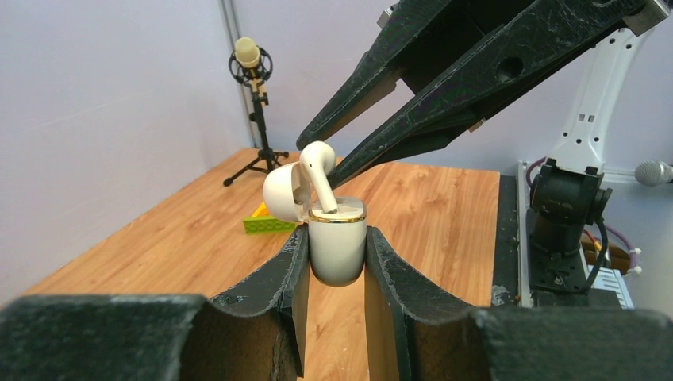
farthest of the point at (571, 81) and the white charging case at pixel (337, 252) = point at (571, 81)
the point at (180, 144) distance from lens (cm) = 81.6
distant one of the point at (499, 80), the point at (405, 318) = point at (499, 80)
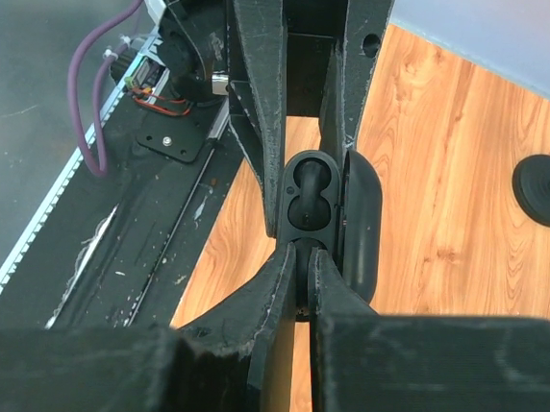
farthest of the case at pixel (294, 222) and the point at (206, 296) = point at (206, 296)
the point at (537, 333) distance from lens (cm) = 3.1
distant one of the point at (500, 72), the point at (277, 157) = point at (500, 72)
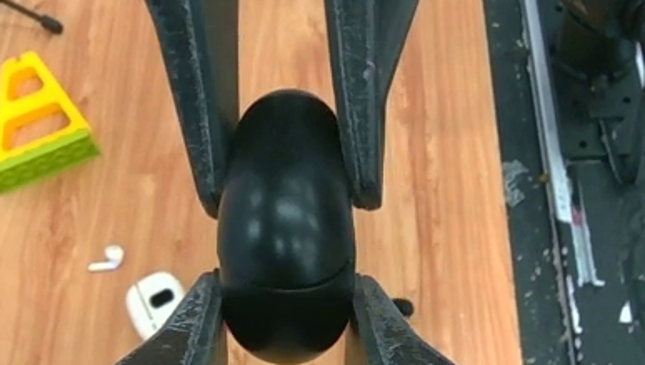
farthest of the yellow wedge at pixel (35, 125) and the case at pixel (287, 225) = yellow wedge
the point at (252, 160) distance from lens (cm) = 13.2
distant one of the point at (514, 295), the point at (165, 82) = point at (165, 82)
